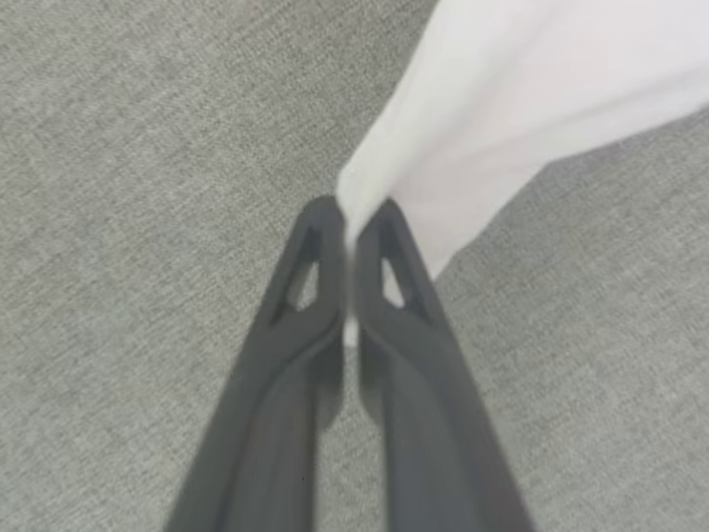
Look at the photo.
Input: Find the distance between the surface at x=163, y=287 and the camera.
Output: It's roughly 17.9 cm from the lens.
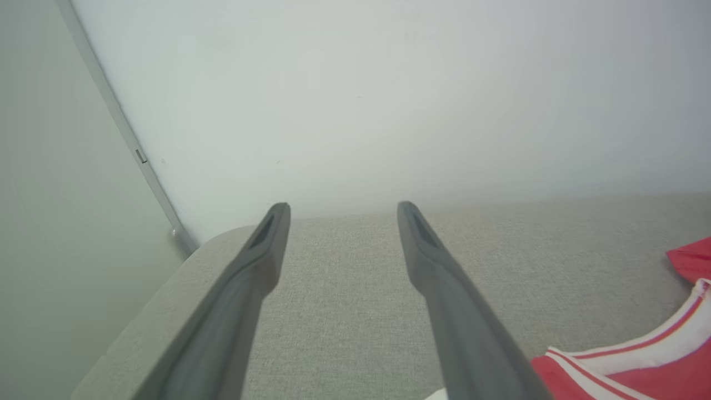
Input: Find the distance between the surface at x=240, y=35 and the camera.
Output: It's roughly 51.0 cm from the lens.
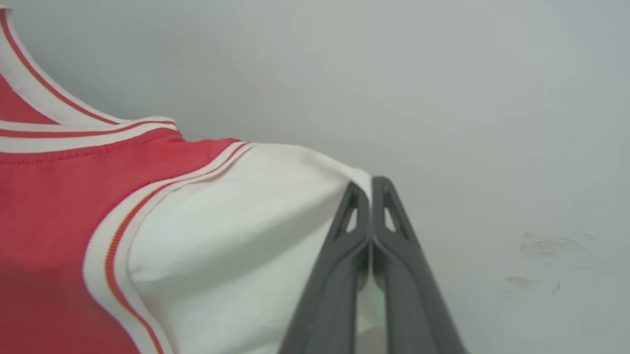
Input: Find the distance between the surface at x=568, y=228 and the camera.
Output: It's roughly 45.1 cm from the lens.
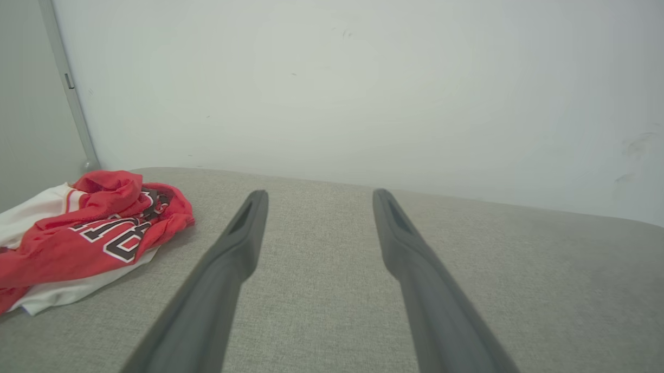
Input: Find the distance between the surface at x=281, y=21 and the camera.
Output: It's roughly 53.1 cm from the lens.
